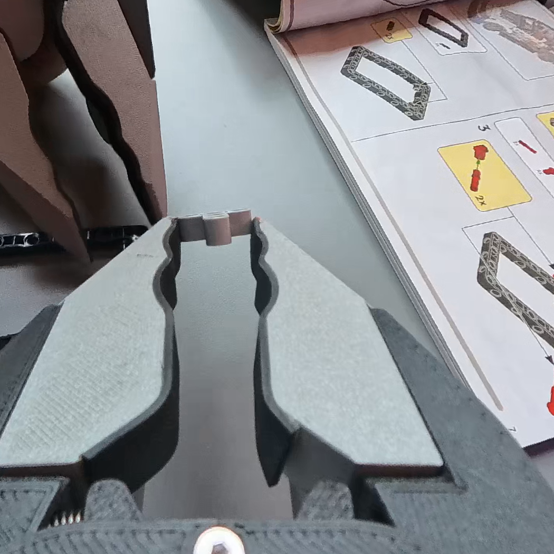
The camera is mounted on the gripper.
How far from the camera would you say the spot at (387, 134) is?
238 mm
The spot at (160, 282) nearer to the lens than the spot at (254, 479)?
yep
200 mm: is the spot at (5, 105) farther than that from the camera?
nope
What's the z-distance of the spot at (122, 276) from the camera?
99 mm
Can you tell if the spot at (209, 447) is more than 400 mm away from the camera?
nope
